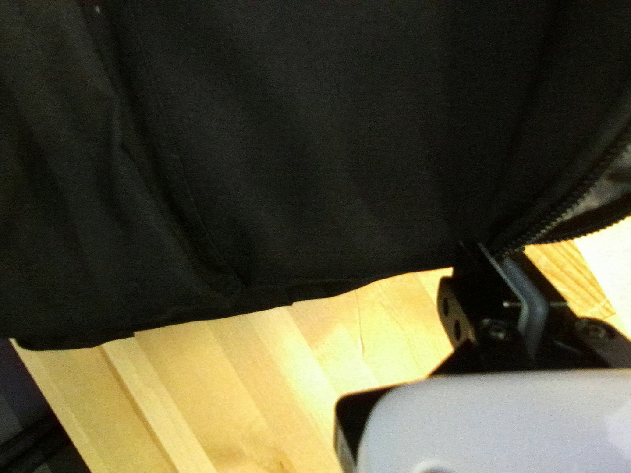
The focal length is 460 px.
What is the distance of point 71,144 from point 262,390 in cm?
21.3

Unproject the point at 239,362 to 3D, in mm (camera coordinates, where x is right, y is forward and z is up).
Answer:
(-53, 319, -88)

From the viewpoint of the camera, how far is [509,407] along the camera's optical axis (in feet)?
0.247

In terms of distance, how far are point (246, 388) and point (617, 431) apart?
27.8 centimetres

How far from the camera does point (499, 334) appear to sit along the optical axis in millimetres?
114

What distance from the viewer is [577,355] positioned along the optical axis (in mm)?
113

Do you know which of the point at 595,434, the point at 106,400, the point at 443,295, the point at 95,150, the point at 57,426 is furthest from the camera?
the point at 57,426

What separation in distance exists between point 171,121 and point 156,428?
0.263m

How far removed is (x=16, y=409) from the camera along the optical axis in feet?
1.596

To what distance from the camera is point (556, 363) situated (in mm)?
118

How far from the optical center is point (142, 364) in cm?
33.5

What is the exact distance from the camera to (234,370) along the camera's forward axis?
0.321m

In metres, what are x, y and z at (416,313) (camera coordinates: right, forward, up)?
(0.063, 0.290, -0.049)

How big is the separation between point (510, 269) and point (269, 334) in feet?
0.663

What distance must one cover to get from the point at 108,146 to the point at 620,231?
0.265 meters

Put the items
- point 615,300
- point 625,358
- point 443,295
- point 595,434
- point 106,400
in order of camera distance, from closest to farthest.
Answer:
point 595,434
point 625,358
point 443,295
point 615,300
point 106,400

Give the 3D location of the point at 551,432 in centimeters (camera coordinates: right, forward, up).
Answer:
(3.6, 7.1, -3.0)

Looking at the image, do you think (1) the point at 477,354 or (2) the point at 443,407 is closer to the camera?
(2) the point at 443,407

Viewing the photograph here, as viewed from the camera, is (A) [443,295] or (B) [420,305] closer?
(A) [443,295]

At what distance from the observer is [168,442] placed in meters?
0.340

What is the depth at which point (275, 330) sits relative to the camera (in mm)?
311

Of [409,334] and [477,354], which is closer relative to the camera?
[477,354]
